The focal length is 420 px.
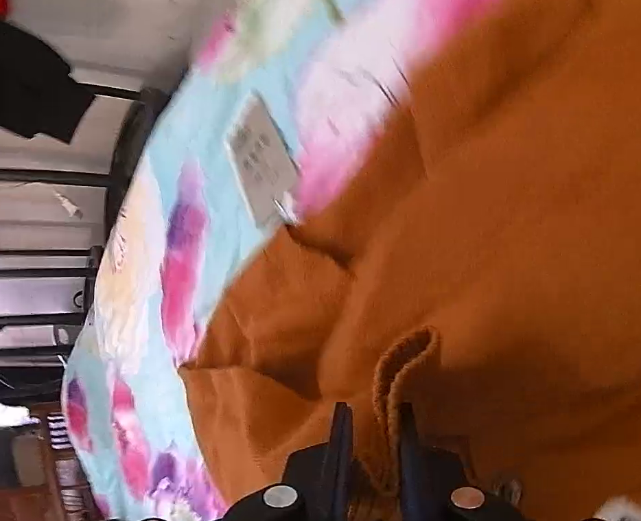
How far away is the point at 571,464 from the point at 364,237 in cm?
12.4

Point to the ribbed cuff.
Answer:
(406, 357)

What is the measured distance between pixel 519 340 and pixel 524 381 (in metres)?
0.014

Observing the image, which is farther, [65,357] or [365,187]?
[65,357]

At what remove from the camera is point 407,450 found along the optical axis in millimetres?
90

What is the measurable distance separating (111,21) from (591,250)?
0.805m

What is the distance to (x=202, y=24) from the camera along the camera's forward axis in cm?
58.3

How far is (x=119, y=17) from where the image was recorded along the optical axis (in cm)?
60.5

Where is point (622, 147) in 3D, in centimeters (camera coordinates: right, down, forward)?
(8.5, -3.6, 9.6)

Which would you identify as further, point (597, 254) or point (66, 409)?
point (66, 409)

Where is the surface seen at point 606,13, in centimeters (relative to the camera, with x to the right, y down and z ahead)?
(8.7, -8.4, 9.6)

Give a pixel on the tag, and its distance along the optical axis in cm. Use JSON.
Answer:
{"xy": [262, 165], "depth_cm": 25.4}

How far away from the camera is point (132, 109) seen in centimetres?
75.5

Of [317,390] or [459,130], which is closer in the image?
[459,130]

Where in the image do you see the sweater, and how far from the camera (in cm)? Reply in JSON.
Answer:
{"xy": [612, 186], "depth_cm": 9.8}

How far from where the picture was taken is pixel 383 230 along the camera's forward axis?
0.167 m

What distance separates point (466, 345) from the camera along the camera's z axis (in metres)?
0.131

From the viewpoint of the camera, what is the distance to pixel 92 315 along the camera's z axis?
1.968ft

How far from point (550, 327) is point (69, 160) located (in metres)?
0.995

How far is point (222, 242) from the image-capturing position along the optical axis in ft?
0.952
